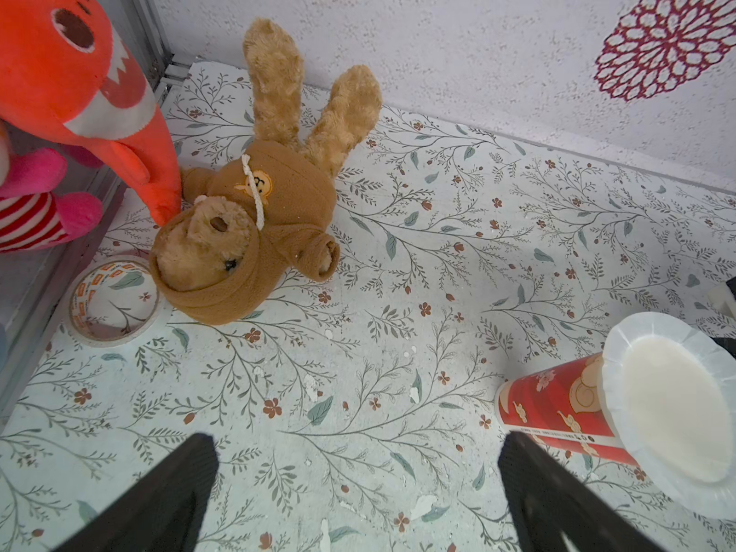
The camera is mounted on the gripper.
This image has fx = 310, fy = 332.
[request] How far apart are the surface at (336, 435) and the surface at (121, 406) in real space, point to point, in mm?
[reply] 208 mm
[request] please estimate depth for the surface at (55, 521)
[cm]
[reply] 25.7 cm
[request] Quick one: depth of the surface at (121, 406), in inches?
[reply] 11.6 in
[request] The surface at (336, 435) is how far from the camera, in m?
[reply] 0.315 m
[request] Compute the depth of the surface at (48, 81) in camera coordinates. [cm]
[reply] 19.0 cm
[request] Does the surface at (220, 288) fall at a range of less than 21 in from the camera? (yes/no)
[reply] Yes
